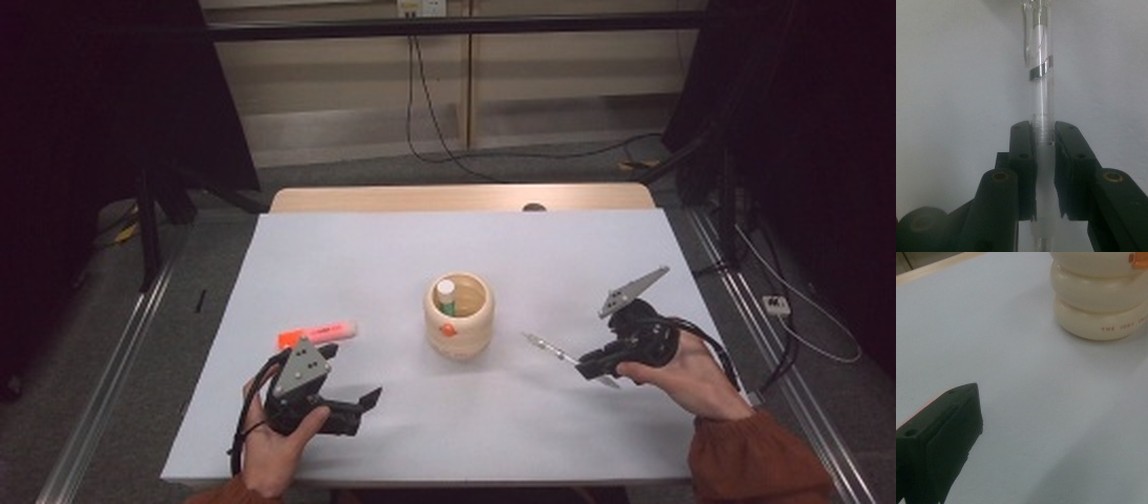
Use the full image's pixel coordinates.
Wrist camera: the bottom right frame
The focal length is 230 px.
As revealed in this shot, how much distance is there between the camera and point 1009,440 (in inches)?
6.63

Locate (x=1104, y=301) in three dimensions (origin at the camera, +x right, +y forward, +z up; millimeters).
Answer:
(68, 179, 63)

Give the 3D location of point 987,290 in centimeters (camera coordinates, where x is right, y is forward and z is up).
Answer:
(-4.5, 32.5, 12.1)

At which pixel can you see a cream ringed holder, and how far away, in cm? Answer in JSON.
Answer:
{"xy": [1104, 294], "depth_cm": 17.5}

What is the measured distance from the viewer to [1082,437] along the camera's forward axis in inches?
6.20

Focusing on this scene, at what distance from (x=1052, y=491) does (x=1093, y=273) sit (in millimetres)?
157

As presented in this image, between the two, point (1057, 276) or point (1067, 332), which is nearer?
point (1057, 276)

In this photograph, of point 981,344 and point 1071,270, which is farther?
point 981,344

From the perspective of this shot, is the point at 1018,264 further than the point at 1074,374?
Yes

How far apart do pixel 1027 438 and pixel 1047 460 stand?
0.022 metres

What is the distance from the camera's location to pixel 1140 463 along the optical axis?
0.450 ft

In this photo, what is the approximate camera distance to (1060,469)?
0.480 feet

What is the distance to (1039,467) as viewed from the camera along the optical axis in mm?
151

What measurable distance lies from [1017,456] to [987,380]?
7.8cm

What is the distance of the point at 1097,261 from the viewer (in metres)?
0.157

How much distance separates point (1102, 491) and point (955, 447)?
0.102 m

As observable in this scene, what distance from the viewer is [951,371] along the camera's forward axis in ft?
0.748

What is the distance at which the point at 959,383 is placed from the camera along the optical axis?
216 mm
